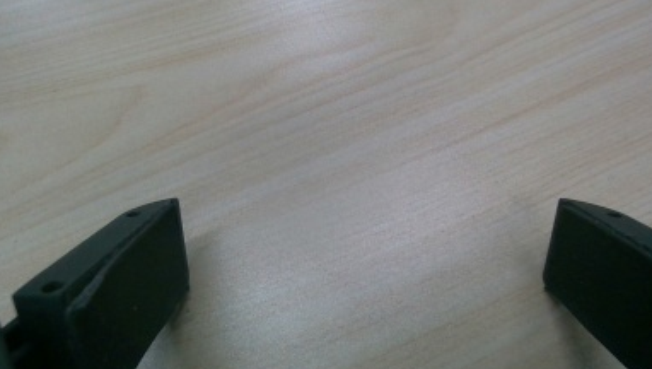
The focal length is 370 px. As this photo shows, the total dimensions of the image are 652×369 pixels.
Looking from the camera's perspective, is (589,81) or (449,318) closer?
(449,318)

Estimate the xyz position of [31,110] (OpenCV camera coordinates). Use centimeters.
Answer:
(-9.9, -2.5, 12.3)

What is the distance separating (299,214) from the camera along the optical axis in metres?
0.11

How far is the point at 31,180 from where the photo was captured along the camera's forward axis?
11.1 centimetres

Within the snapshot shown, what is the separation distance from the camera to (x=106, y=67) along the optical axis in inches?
5.18

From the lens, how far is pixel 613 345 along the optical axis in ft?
0.23

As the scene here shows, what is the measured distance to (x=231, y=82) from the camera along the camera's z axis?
0.13 meters

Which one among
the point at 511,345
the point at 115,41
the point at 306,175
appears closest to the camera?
the point at 511,345

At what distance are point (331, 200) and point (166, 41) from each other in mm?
89

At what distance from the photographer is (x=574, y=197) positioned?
110mm

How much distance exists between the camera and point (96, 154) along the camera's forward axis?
0.12 metres

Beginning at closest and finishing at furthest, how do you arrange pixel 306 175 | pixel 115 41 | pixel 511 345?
pixel 511 345 < pixel 306 175 < pixel 115 41

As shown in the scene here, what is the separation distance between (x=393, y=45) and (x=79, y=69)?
0.373 feet

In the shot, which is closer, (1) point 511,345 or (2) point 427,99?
(1) point 511,345

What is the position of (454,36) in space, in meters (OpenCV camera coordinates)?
(0.049, -0.056, 0.140)

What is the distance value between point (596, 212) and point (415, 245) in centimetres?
4.3

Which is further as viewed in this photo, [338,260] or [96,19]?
[96,19]

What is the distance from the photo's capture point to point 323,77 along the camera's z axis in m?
0.13

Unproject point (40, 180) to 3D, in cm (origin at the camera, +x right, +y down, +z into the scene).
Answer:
(-8.7, -0.1, 11.1)

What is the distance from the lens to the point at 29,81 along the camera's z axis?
12.9 cm

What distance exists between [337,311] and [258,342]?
2.1cm

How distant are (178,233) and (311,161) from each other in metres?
0.05

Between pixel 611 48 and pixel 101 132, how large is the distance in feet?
0.60
